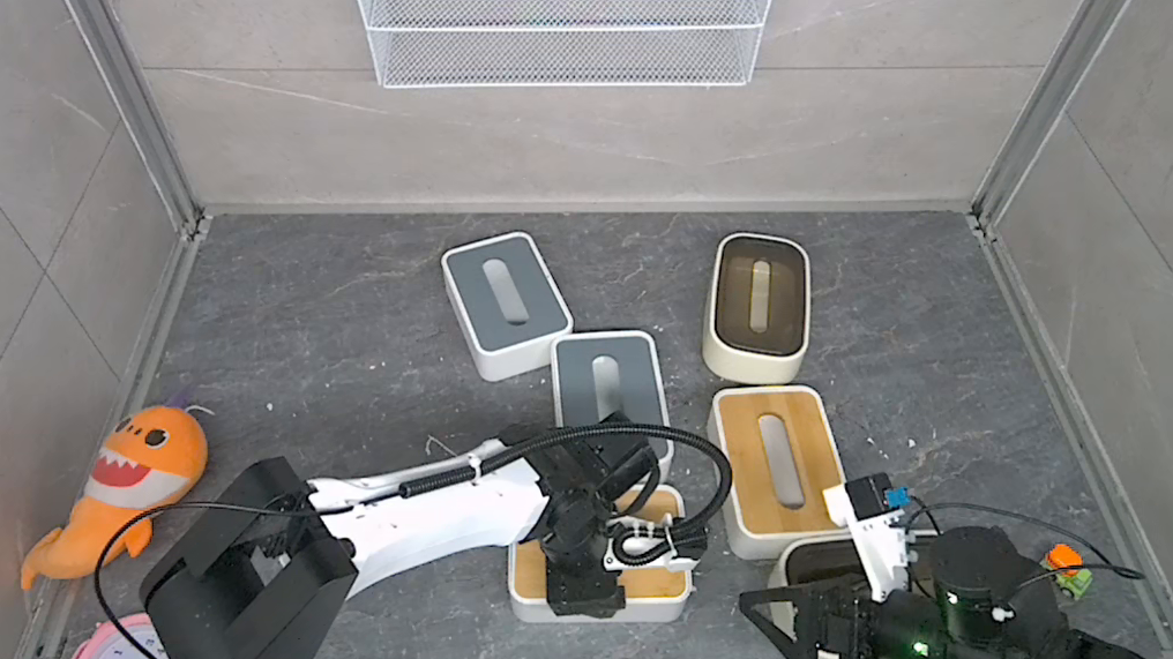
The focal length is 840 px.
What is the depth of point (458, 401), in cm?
102.8
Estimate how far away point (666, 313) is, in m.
1.12
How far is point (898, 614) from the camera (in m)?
0.63
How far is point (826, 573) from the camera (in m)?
0.75
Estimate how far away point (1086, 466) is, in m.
1.01
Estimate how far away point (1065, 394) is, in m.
1.09
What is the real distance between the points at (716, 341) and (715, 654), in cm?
34.5
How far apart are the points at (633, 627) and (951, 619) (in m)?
0.36
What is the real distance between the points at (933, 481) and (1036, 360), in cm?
27.1
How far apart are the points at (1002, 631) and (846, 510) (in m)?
0.14
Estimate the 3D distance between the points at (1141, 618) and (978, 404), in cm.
26.8
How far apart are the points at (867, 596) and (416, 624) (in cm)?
45.1
